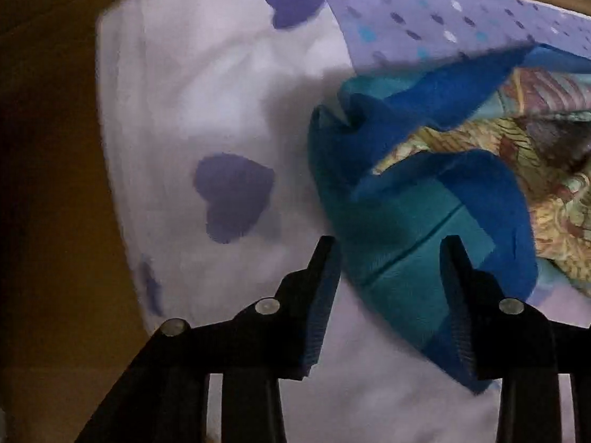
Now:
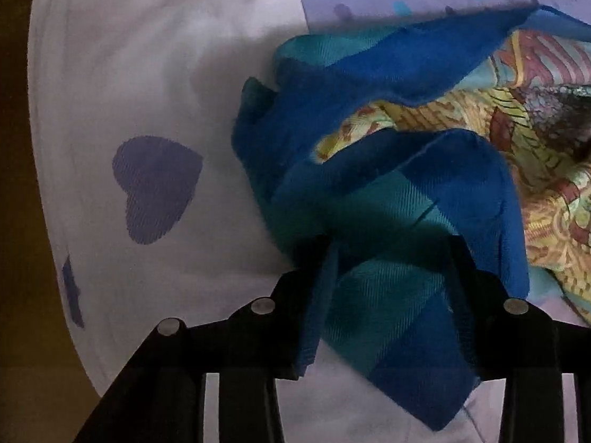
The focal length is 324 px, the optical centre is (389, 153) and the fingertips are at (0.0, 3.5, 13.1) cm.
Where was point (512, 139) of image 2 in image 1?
[518, 160]
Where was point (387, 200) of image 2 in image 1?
[426, 203]
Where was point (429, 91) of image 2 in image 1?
[453, 121]
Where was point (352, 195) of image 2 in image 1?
[399, 201]
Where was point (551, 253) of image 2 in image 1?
[554, 244]
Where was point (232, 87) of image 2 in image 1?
[299, 116]
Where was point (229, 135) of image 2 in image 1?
[298, 154]
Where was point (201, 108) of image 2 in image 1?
[271, 132]
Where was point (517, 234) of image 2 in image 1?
[525, 230]
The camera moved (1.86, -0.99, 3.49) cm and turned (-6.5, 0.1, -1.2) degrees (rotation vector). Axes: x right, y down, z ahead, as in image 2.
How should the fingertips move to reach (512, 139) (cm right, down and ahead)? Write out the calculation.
Same point in image 1: (518, 160)
Lens distortion: too large to triangulate
Depth ≈ 18.2 cm
Right of the camera ≈ 7.3 cm
Down from the camera ≈ -0.8 cm
From the fingertips = (right, down, depth) - fingertips = (7.3, -0.8, 18.2) - (0.0, 3.5, 13.1) = (7.3, -4.3, 5.1) cm
Would the fingertips close on that exact spot? no
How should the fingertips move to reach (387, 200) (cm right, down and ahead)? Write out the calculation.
Same point in image 1: (426, 203)
Lens distortion: small
With the camera's turn undone = (426, 203) rotated by (6.5, -0.1, 1.2) degrees = (424, 167)
Disparity in x = 424 - 387 = 37 px
Pixels from centre = 424 - 389 = 35 px
Depth = (focal length * move right - pixels from centre * move ahead) / disparity = (324 * 1.86 - 35 * 3.49) / 37 = (602.64 - 122.15) / 37 = 480.49 / 37 = 13.0 cm
Right of the camera = (x - centre x) * depth / focal length = (387 - 389) * 13.0 / 324 = -0.1 cm
Down from the camera = (y - centre y) * depth / focal length = (200 - 153) * 13.0 / 324 = 1.9 cm
From the fingertips = (right, down, depth) - fingertips = (-0.1, 1.9, 13.0) - (0.0, 3.5, 13.1) = (-0.1, -1.6, -0.1) cm
Would the fingertips close on that exact spot? maybe
